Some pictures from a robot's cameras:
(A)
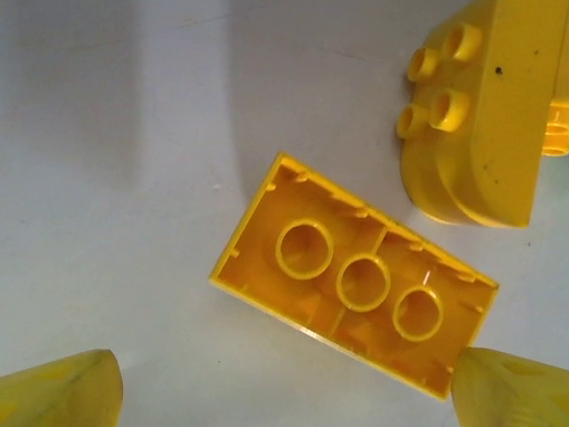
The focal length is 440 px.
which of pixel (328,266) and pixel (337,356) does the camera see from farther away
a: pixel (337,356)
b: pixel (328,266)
a: pixel (337,356)
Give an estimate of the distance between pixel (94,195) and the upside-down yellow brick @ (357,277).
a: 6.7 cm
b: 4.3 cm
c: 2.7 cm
a: 6.7 cm
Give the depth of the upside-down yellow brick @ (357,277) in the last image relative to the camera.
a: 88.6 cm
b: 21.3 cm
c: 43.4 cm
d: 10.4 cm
d: 10.4 cm
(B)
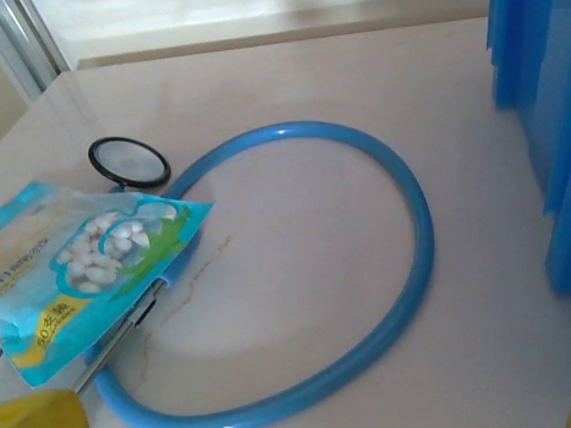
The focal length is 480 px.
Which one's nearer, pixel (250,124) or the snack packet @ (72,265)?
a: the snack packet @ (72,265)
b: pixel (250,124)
a: the snack packet @ (72,265)
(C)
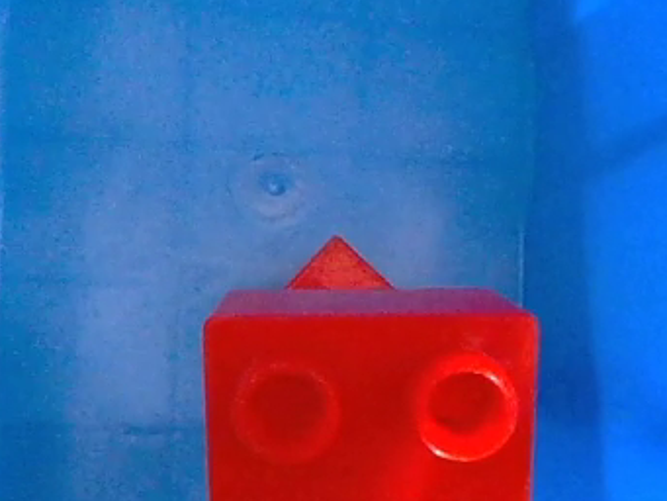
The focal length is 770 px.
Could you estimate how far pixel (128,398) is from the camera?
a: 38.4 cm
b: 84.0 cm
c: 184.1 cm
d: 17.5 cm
d: 17.5 cm
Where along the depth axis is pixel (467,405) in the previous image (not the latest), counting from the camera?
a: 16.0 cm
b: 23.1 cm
a: 16.0 cm
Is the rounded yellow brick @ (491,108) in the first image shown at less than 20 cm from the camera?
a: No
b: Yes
b: Yes
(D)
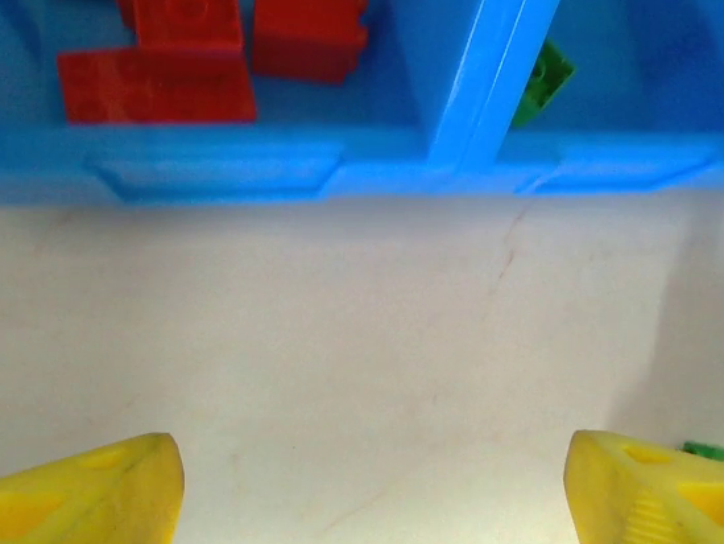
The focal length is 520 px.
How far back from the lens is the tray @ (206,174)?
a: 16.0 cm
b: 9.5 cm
a: 16.0 cm
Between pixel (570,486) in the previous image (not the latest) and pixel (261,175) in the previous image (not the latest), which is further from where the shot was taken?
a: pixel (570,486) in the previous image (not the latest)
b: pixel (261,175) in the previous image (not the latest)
b: pixel (261,175) in the previous image (not the latest)
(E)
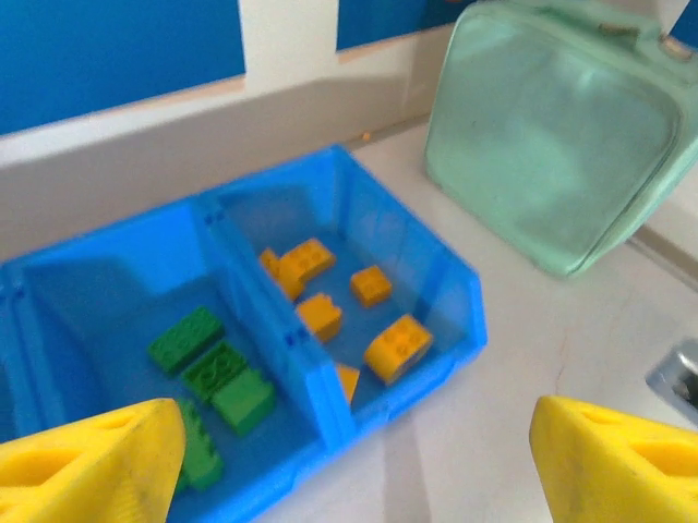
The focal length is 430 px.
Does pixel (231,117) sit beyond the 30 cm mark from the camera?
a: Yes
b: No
a: Yes
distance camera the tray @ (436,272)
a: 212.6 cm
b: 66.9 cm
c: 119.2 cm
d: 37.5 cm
d: 37.5 cm
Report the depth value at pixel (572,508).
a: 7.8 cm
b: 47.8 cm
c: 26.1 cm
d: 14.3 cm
a: 7.8 cm
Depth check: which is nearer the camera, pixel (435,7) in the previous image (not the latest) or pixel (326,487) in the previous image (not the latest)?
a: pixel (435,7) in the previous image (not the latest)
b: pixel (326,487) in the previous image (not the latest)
a: pixel (435,7) in the previous image (not the latest)
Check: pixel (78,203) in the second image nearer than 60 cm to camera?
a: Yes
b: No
a: Yes
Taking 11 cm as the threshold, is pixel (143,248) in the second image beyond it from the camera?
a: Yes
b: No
a: Yes
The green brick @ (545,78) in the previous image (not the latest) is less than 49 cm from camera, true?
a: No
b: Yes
b: Yes
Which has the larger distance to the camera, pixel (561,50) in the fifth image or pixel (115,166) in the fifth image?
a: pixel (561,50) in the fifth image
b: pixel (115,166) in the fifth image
b: pixel (115,166) in the fifth image
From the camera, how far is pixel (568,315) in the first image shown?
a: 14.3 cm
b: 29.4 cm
a: 14.3 cm
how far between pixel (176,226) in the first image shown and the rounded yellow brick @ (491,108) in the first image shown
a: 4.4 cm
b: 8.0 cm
b: 8.0 cm
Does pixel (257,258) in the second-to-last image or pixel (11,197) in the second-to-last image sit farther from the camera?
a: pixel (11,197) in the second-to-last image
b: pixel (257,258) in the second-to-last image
b: pixel (257,258) in the second-to-last image
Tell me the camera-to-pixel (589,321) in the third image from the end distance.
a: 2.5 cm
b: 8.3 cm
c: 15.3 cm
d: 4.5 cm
c: 15.3 cm
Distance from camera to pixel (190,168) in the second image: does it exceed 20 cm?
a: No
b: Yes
b: Yes
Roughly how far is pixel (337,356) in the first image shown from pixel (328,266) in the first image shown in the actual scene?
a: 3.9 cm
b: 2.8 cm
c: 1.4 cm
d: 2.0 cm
a: 3.9 cm
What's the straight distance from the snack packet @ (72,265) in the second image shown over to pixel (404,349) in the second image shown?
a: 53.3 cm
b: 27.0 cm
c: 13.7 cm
c: 13.7 cm
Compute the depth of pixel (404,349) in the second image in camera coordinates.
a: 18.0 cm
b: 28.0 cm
a: 18.0 cm
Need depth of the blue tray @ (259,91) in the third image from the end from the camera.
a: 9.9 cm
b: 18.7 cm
b: 18.7 cm
